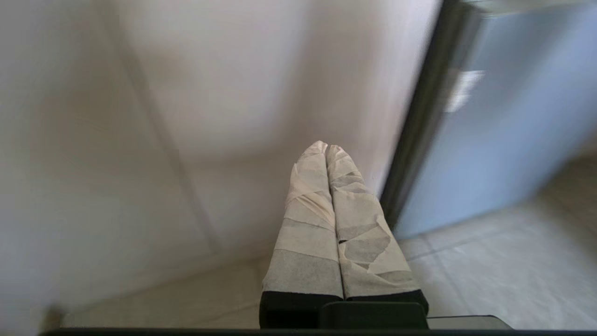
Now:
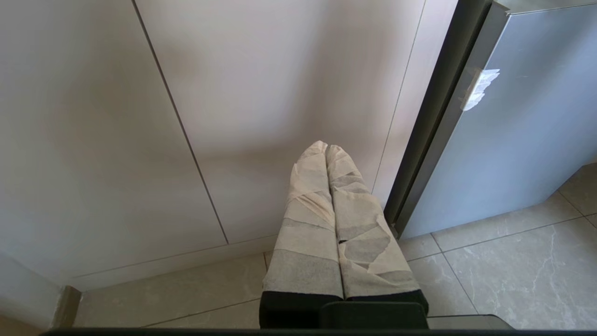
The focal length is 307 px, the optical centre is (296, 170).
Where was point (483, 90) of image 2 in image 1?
[469, 91]
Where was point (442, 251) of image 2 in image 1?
[433, 250]
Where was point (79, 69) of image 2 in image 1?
[58, 77]
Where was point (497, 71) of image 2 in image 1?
[481, 72]
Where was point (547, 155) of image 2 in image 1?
[530, 152]
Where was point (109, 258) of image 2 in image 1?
[95, 272]
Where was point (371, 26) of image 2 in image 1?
[355, 29]
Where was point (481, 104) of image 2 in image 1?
[467, 105]
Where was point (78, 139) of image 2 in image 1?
[59, 149]
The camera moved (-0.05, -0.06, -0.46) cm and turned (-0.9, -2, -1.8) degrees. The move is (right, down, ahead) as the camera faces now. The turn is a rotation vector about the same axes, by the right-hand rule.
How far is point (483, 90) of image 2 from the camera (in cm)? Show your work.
Same point in image 1: (469, 91)
Lens distortion: small
Without the rotation = (469, 91) rotated by (0.9, 2, 1.8) degrees = (487, 90)
Shift in x = 487 - 483 = 4 px, too small to triangulate
Depth by eye: about 58.4 cm
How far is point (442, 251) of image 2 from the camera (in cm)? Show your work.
Same point in image 1: (433, 250)
Lens distortion: small
Without the rotation = (433, 250) rotated by (0.9, 2, 1.8) degrees = (443, 251)
Shift in x = 443 - 442 = 1 px, too small to triangulate
Depth by eye: about 103.6 cm
